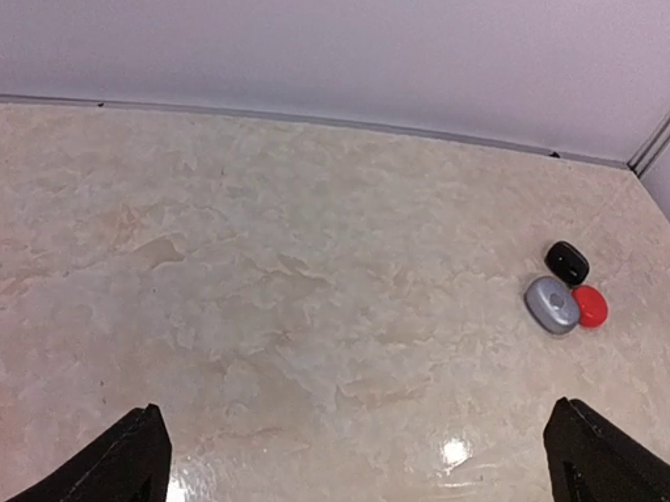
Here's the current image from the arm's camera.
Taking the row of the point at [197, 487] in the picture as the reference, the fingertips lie above it.
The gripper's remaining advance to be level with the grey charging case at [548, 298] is 27.3 cm.
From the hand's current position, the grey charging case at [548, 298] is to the right.
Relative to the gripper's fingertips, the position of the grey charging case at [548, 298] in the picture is higher.
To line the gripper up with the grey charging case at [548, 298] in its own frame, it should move 19.4 cm right and 17.7 cm down.
